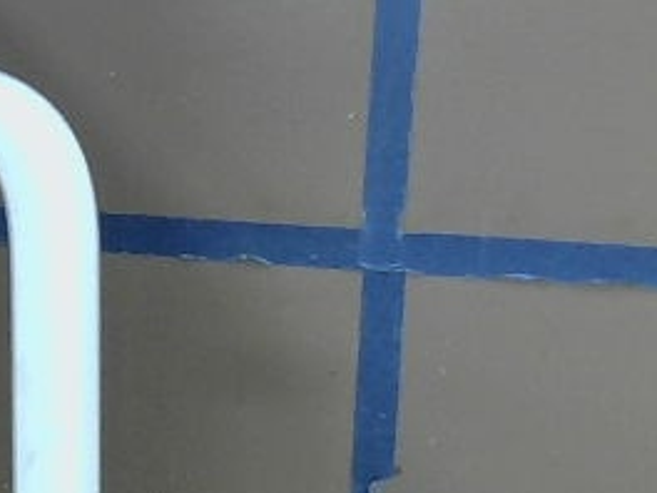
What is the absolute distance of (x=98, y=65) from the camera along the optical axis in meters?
0.27

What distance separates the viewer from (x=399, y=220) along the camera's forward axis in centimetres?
27.1

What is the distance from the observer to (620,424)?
0.27 metres

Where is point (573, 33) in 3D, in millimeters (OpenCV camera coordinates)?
(53, -47, 263)

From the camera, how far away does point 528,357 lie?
0.893ft

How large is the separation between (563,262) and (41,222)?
0.557ft

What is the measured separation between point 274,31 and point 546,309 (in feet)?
0.29

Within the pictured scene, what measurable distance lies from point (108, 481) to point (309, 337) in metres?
0.06

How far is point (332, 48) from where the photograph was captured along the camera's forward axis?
0.27m

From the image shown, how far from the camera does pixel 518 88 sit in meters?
0.27

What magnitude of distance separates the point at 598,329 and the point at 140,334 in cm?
10.6

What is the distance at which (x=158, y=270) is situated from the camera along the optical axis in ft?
0.91

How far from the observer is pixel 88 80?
0.27 m

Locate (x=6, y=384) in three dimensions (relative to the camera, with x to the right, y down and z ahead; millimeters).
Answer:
(-81, 35, 284)

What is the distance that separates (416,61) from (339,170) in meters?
0.03

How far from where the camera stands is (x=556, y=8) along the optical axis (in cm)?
26.2

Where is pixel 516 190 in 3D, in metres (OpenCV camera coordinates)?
(0.042, -0.013, 0.268)

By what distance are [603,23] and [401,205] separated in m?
0.06
